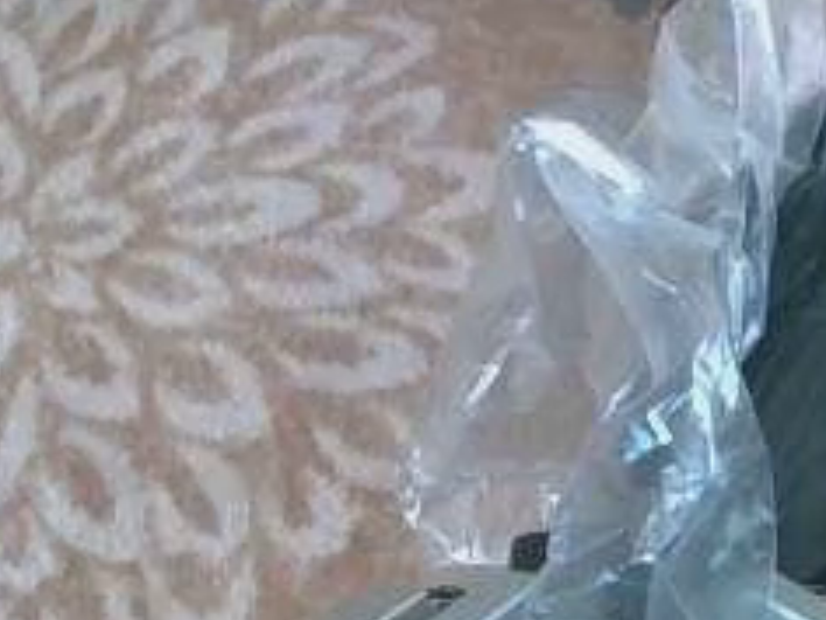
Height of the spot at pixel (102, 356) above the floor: 0 mm
